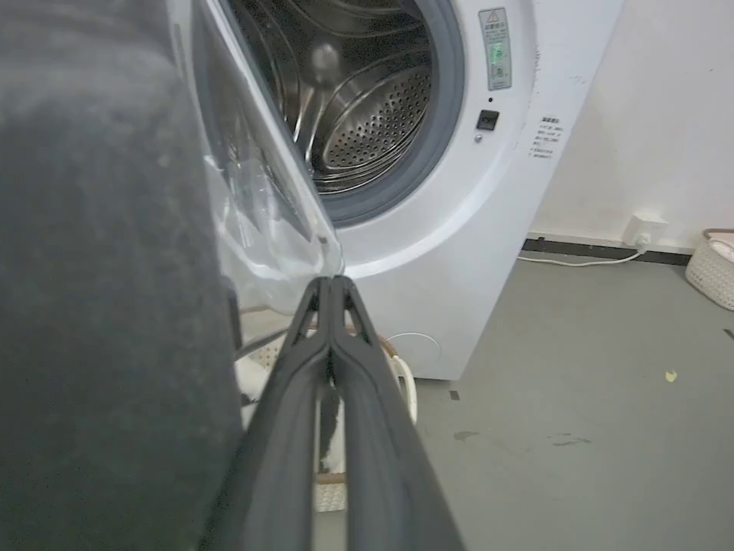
The spot at (490, 208) sits 0.488 m from the camera.
The spot at (524, 427) sits 0.679 m from the camera.
The spot at (449, 314) sits 0.596 m from the camera.
